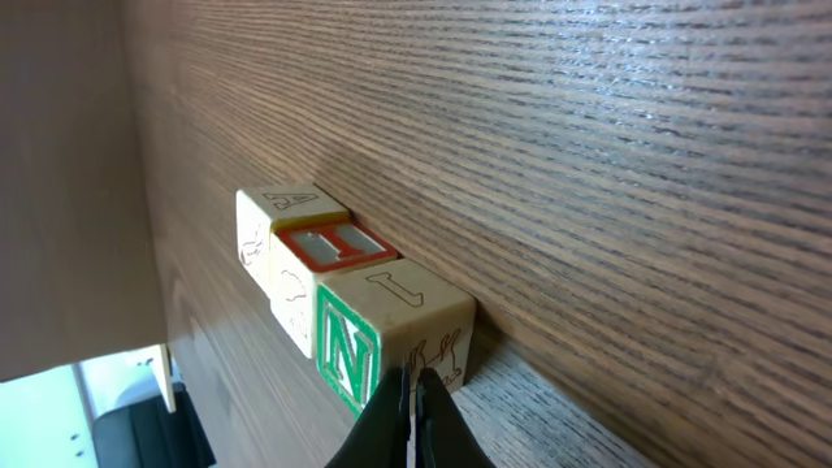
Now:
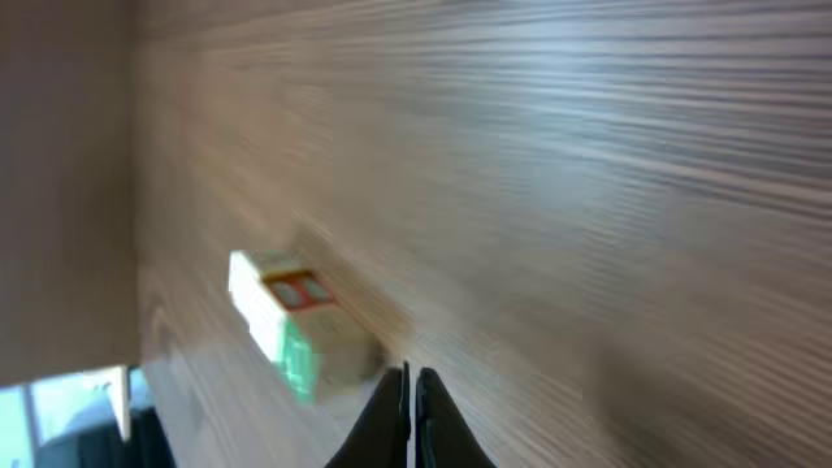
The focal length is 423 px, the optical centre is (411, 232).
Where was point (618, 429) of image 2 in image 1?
out of view
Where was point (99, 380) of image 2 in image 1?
[141, 357]
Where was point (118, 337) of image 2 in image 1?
[142, 315]
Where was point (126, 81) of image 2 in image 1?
[117, 25]
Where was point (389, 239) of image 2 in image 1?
[490, 127]
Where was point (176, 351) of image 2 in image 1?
[198, 329]
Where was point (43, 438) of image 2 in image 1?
[97, 412]
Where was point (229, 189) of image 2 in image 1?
[231, 119]
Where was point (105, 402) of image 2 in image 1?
[150, 376]
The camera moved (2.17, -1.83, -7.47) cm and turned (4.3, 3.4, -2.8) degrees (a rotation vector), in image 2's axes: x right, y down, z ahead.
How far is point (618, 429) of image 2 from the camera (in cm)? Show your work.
Same point in image 1: out of view, so can't triangulate
Depth ≈ 10.8 cm
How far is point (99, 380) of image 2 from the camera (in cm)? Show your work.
Same point in image 1: (141, 357)
Lens distortion: small
With the camera's turn undone = (141, 357) rotated by (-4.3, -3.4, 2.8) degrees = (90, 383)
Shift in x = 90 − 99 = -9 px, too small to triangulate
Depth ≈ 207.3 cm
